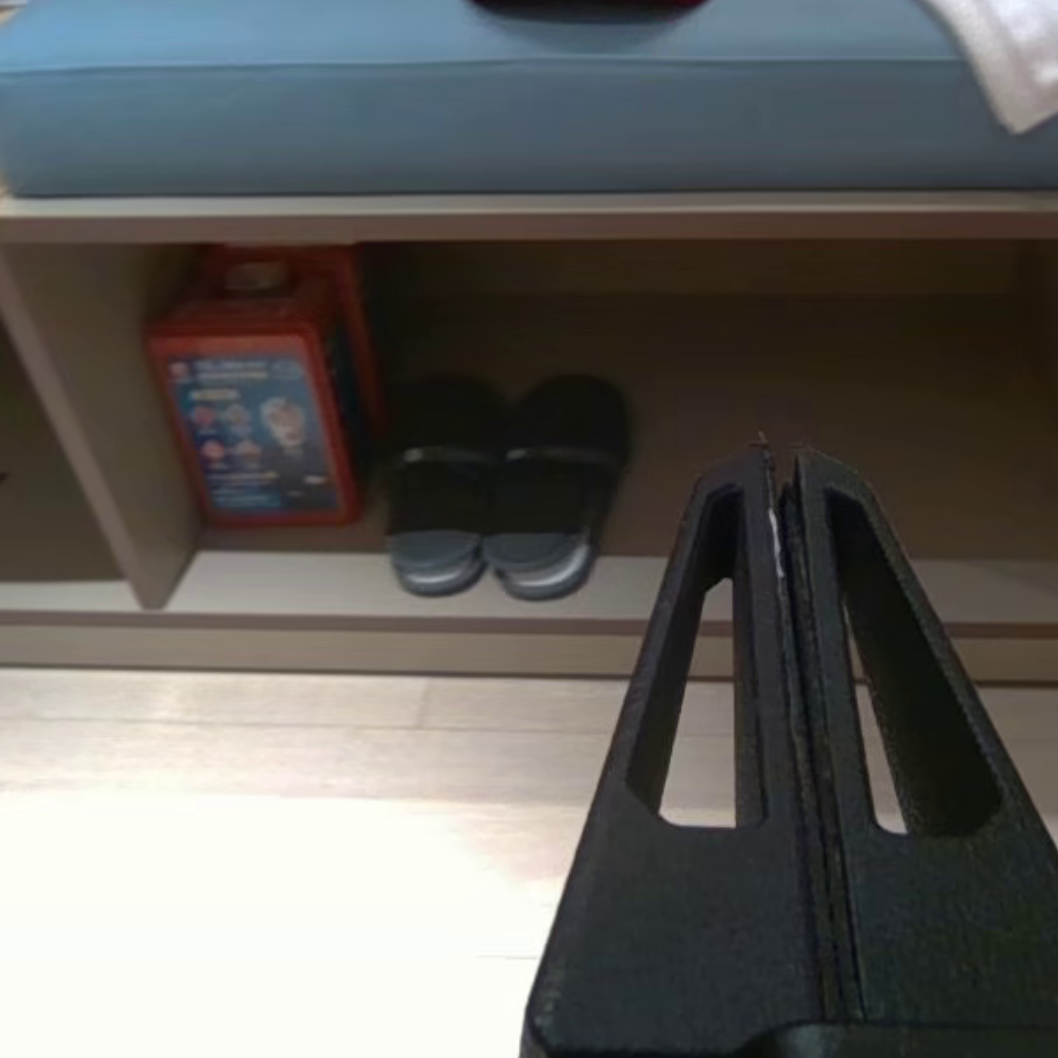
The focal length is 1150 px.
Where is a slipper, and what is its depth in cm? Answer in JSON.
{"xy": [560, 465], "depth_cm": 101.4}
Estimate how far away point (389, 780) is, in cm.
89.9
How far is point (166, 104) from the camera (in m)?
0.679
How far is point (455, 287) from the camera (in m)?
1.290
